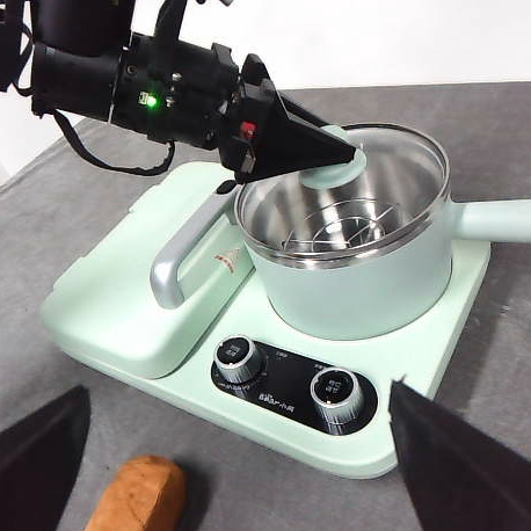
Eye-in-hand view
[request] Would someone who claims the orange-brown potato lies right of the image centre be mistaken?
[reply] yes
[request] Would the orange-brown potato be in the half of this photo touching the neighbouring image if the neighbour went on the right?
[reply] no
